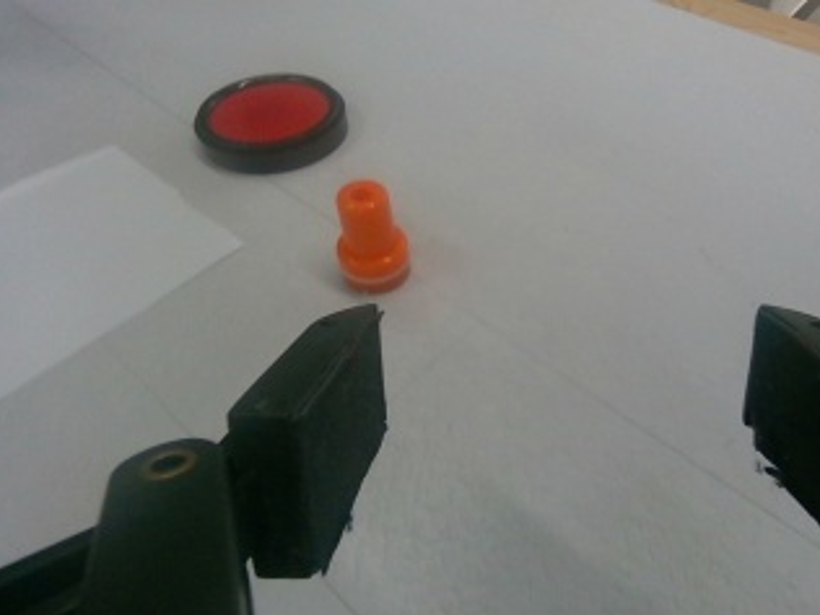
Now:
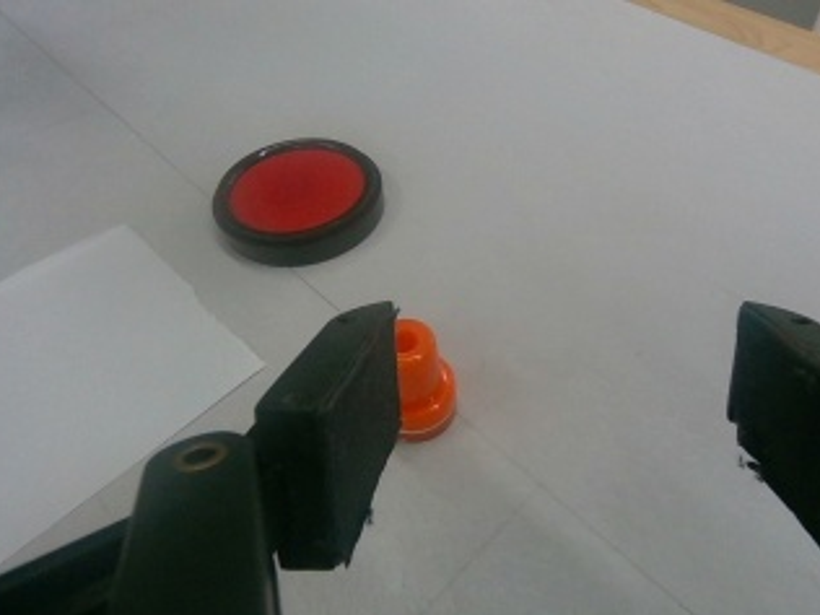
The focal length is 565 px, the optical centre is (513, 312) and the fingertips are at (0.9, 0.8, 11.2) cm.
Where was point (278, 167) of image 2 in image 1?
[253, 94]
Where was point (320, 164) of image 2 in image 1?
[290, 93]
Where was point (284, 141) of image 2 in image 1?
[258, 75]
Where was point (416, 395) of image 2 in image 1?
[373, 247]
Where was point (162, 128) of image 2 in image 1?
[144, 71]
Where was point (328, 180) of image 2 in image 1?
[297, 104]
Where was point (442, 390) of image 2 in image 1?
[396, 250]
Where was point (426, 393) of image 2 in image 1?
[379, 250]
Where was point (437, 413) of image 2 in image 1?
[389, 266]
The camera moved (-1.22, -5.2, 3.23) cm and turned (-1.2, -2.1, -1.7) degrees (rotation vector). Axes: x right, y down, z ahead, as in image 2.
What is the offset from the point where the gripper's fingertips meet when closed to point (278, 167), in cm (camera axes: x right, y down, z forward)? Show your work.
In image 1: (253, 94)
Lens distortion: small
With the camera's turn undone = (253, 94) rotated by (1.2, 2.1, 1.7) degrees = (282, 77)
Parallax in y = 77 - 167 = -90 px
Pixels from centre = 77 - 312 = -235 px
Depth = (focal length * move down - pixels from centre * move ahead) / parallax = (565 * (-5.2) - (-235) * 3.23) / (-90) = (-2938 - (-759.05)) / (-90) = -2178.95 / (-90) = 24.2 cm
Right of the camera = (x - centre x) * depth / focal length = (278 - 513) * 24.2 / 565 = -10.1 cm
Down from the camera = (y - centre y) * depth / focal length = (167 - 312) * 24.2 / 565 = -6.2 cm
Offset = (right, down, depth) - fingertips = (-10.1, -6.2, 24.2) - (0.9, 0.8, 11.2) = (-11.0, -7.0, 13.0) cm
Between the fingers? no
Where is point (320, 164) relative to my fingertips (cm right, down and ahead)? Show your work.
In image 1: (290, 93)
Lens distortion: small
With the camera's turn undone = (290, 93) rotated by (1.2, 2.1, 1.7) degrees = (319, 76)
Parallax in y = 76 - 164 = -88 px
Pixels from centre = 76 - 312 = -236 px
Depth = (focal length * move down - pixels from centre * move ahead) / parallax = (565 * (-5.2) - (-236) * 3.23) / (-88) = (-2938 - (-762.28)) / (-88) = -2175.72 / (-88) = 24.7 cm
Right of the camera = (x - centre x) * depth / focal length = (320 - 513) * 24.7 / 565 = -8.4 cm
Down from the camera = (y - centre y) * depth / focal length = (164 - 312) * 24.7 / 565 = -6.5 cm
Offset = (right, down, depth) - fingertips = (-8.4, -6.5, 24.7) - (0.9, 0.8, 11.2) = (-9.3, -7.3, 13.5) cm
Between the fingers? no
